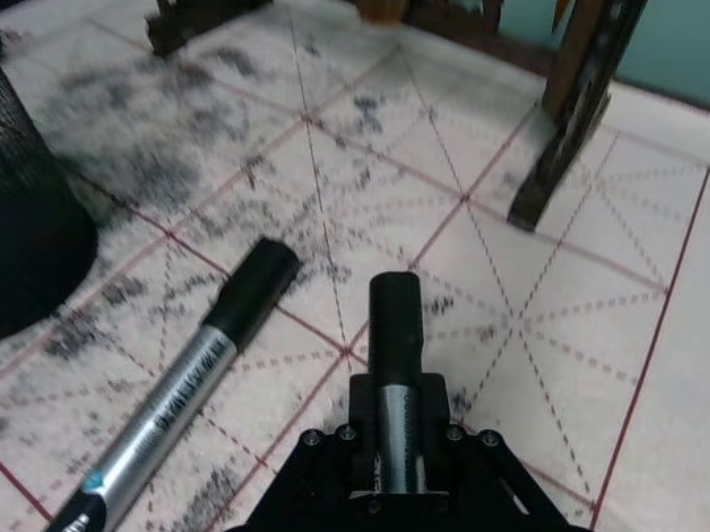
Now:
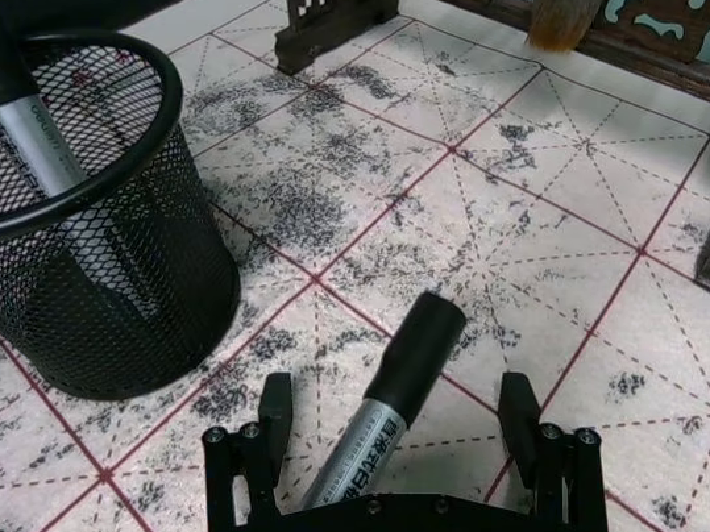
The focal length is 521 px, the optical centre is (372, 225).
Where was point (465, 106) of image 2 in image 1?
[325, 81]
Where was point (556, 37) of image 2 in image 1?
[380, 10]
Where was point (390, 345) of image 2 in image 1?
[226, 281]
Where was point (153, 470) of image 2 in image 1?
[0, 406]
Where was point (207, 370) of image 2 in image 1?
[59, 317]
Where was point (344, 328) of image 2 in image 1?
[192, 274]
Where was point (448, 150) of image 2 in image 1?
[302, 119]
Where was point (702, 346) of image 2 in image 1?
[505, 271]
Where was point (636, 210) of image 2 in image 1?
[465, 164]
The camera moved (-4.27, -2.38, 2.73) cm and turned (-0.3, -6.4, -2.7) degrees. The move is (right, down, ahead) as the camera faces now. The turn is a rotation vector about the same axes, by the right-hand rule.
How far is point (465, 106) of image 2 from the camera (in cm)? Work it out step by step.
Same point in image 1: (325, 81)
Lens distortion: small
Without the rotation = (325, 81) rotated by (0.3, 6.4, 2.7) degrees = (390, 78)
Disparity in x = 390 - 465 = -75 px
Pixels from centre = 390 - 372 = 18 px
Depth = (focal length * move right - pixels from centre * move ahead) / disparity = (521 * (-4.27) - 18 * 2.73) / (-75) = (-2224.67 - 49.14) / (-75) = -2273.81 / (-75) = 30.3 cm
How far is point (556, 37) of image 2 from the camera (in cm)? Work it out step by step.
Same point in image 1: (380, 10)
Lens distortion: small
Without the rotation = (380, 10) rotated by (0.3, 6.4, 2.7) degrees = (449, 7)
Disparity in x = 449 - 556 = -107 px
Pixels from centre = 449 - 372 = 77 px
Depth = (focal length * move right - pixels from centre * move ahead) / disparity = (521 * (-4.27) - 77 * 2.73) / (-107) = (-2224.67 - 210.21) / (-107) = -2434.88 / (-107) = 22.8 cm
